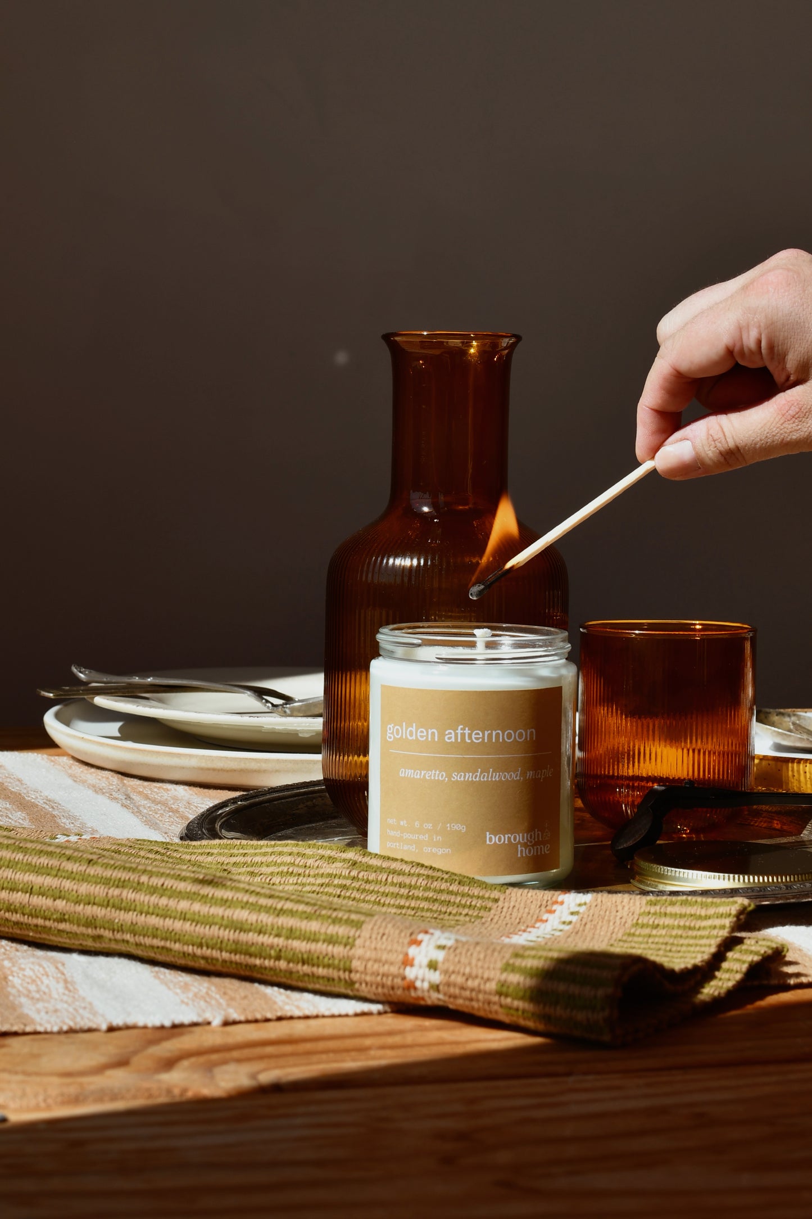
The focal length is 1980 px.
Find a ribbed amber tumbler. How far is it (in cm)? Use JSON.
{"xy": [663, 712], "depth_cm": 81.7}
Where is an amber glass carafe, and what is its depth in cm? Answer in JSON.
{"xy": [429, 532], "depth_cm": 81.5}
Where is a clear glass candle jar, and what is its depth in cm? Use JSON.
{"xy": [472, 749], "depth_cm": 71.9}
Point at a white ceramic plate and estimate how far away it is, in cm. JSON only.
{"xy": [169, 750], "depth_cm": 93.8}
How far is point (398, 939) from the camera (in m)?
0.647
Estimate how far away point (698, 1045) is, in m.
0.628
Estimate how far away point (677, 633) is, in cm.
81.7
